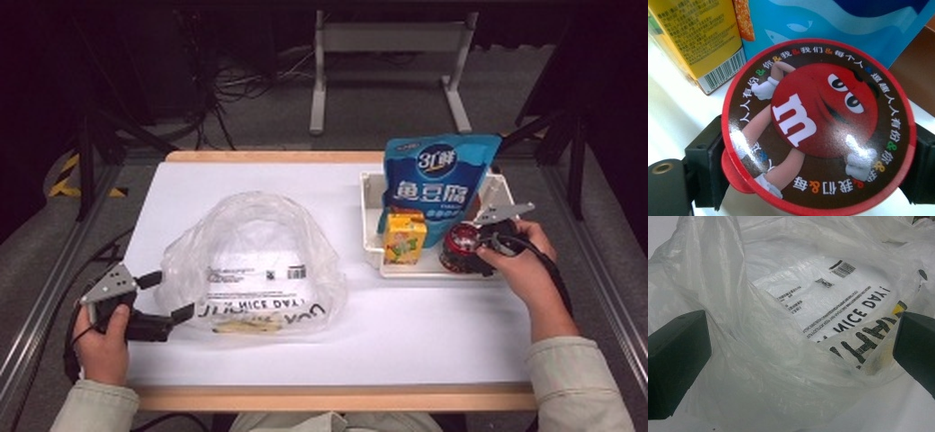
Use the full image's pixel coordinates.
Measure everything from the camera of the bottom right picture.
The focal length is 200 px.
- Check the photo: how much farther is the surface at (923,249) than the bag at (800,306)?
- About 4.7cm.
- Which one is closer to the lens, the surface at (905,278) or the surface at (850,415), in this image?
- The surface at (850,415).
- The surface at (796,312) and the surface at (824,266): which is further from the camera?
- The surface at (824,266).
